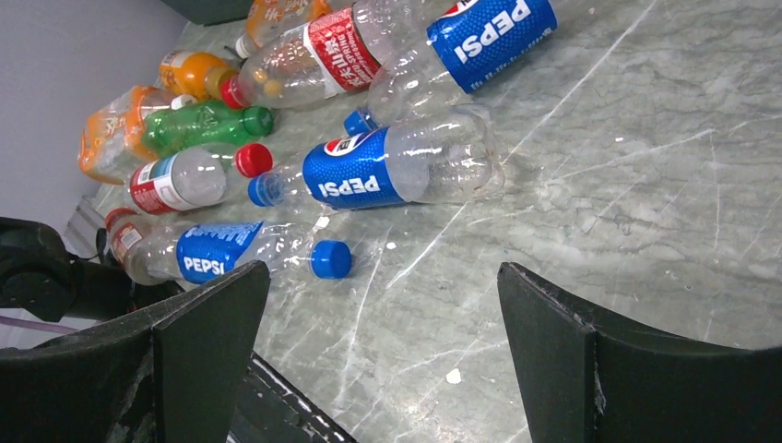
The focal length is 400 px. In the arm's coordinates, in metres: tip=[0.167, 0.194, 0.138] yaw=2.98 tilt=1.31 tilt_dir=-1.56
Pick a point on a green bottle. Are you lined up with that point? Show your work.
Green bottle: at (194, 125)
Spot straight below the gripper: (499, 316)
Error right in the image ≈ -0.300 m
Error up in the image ≈ 0.220 m
Image right, in the arm's axes = (cos(yaw), sin(yaw)) = (cos(2.98), sin(2.98)) = (-0.987, 0.161)
Image up, in the arm's axes = (-sin(yaw), cos(yaw)) = (-0.161, -0.987)
Move = error right × image right + error up × image up = -0.300 × (-0.987, 0.161) + 0.220 × (-0.161, -0.987) = (0.261, -0.265) m
New position = tip + move = (0.167, 0.194) + (0.261, -0.265) = (0.428, -0.071) m
Distance to move = √(0.261² + (-0.265)²) = 0.372 m
Lined up (within 0.02 m)? 0.372 ≥ 0.02, so no
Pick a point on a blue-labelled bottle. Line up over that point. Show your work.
Blue-labelled bottle: at (421, 161)
Spot straight below the gripper: (499, 316)
Error right in the image ≈ -0.023 m
Error up in the image ≈ 0.091 m
Image right, in the arm's axes = (cos(yaw), sin(yaw)) = (cos(2.98), sin(2.98)) = (-0.987, 0.161)
Image up, in the arm's axes = (-sin(yaw), cos(yaw)) = (-0.161, -0.987)
Move = error right × image right + error up × image up = -0.023 × (-0.987, 0.161) + 0.091 × (-0.161, -0.987) = (0.008, -0.094) m
New position = tip + move = (0.167, 0.194) + (0.008, -0.094) = (0.175, 0.100) m
Distance to move = √(0.008² + (-0.094)²) = 0.094 m
Already lined up (within 0.02 m)? 0.094 ≥ 0.02, so no
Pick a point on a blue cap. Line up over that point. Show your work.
Blue cap: at (332, 258)
Spot straight below the gripper: (499, 316)
Error right in the image ≈ -0.116 m
Error up in the image ≈ 0.048 m
Image right, in the arm's axes = (cos(yaw), sin(yaw)) = (cos(2.98), sin(2.98)) = (-0.987, 0.161)
Image up, in the arm's axes = (-sin(yaw), cos(yaw)) = (-0.161, -0.987)
Move = error right × image right + error up × image up = -0.116 × (-0.987, 0.161) + 0.048 × (-0.161, -0.987) = (0.107, -0.066) m
New position = tip + move = (0.167, 0.194) + (0.107, -0.066) = (0.274, 0.128) m
Distance to move = √(0.107² + (-0.066)²) = 0.126 m
Already lined up (within 0.02 m)? 0.126 ≥ 0.02, so no
